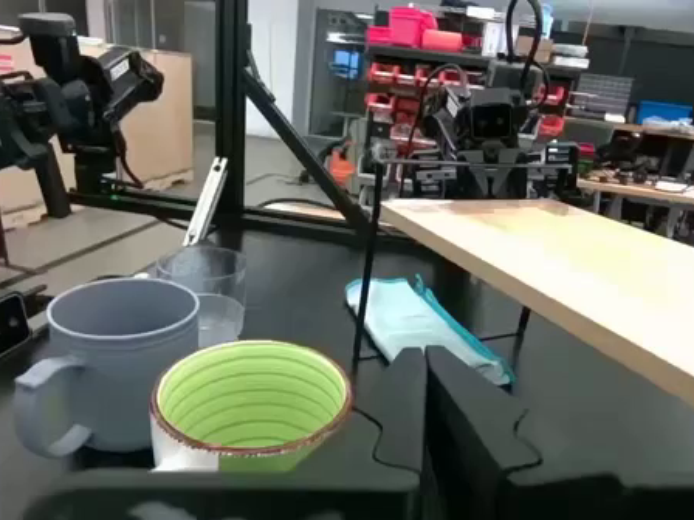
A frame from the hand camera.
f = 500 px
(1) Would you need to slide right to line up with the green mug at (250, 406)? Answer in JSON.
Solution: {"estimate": false}
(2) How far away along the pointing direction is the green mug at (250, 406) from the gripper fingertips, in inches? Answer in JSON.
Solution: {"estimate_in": 5.2}
